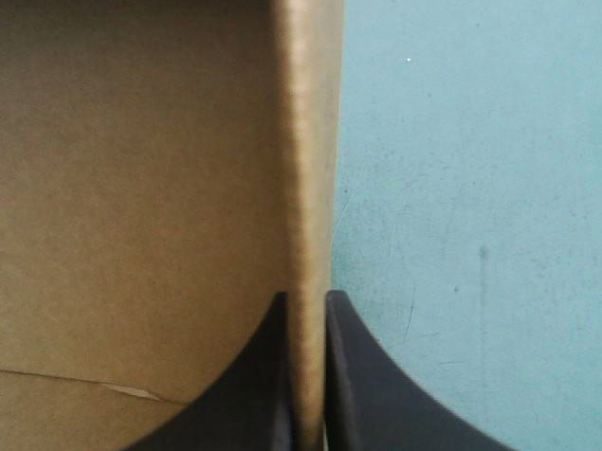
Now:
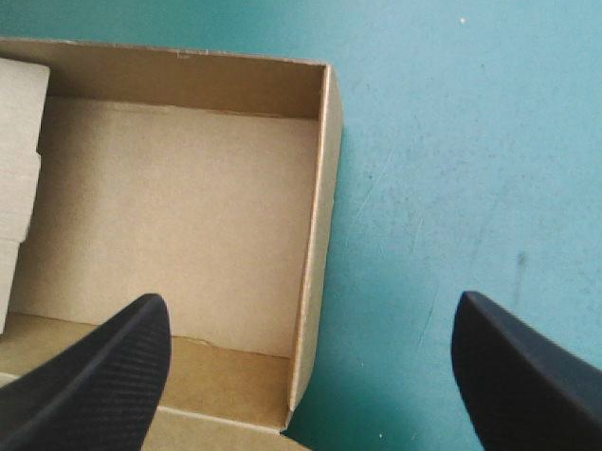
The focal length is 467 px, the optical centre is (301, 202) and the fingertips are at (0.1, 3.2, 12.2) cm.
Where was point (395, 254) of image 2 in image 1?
[375, 257]
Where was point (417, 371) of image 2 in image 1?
[408, 363]
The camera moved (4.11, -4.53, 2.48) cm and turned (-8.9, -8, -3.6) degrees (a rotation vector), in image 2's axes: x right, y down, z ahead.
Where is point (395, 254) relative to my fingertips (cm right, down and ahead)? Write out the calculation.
In image 1: (375, 257)
Lens distortion: small
Without the rotation = (375, 257) rotated by (8.9, 8, 3.6) degrees = (442, 191)
Parallax in y = 191 - 254 = -63 px
Pixels from centre = 191 - 202 = -11 px
Depth = (focal length · move down - pixels from centre · move ahead) / parallax = (467 · (-4.53) - (-11) · 2.48) / (-63) = (-2115.51 - (-27.28)) / (-63) = -2088.23 / (-63) = 33.1 cm
Right of the camera = (x - centre x) · depth / focal length = (395 - 301) · 33.1 / 467 = 6.7 cm
Down from the camera = (y - centre y) · depth / focal length = (254 - 202) · 33.1 / 467 = 3.7 cm
From the fingertips = (right, down, depth) - fingertips = (6.7, 3.7, 33.1) - (0.1, 3.2, 12.2) = (6.6, 0.5, 20.9) cm
Would closing now pinch that exact spot? no
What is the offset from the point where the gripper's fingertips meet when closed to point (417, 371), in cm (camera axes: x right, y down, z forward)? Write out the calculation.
In image 1: (408, 363)
Lens distortion: small
Without the rotation = (408, 363) rotated by (8.9, 8, 3.6) degrees = (465, 298)
Parallax in y = 298 - 371 = -73 px
Pixels from centre = 298 - 202 = 96 px
Depth = (focal length · move down - pixels from centre · move ahead) / parallax = (467 · (-4.53) - 96 · 2.48) / (-73) = (-2115.51 - 238.08) / (-73) = -2353.59 / (-73) = 32.2 cm
Right of the camera ≈ 7.9 cm
Down from the camera ≈ 11.6 cm
From the fingertips = (right, down, depth) - fingertips = (7.9, 11.6, 32.2) - (0.1, 3.2, 12.2) = (7.8, 8.4, 20.0) cm
Would closing now pinch that exact spot? no
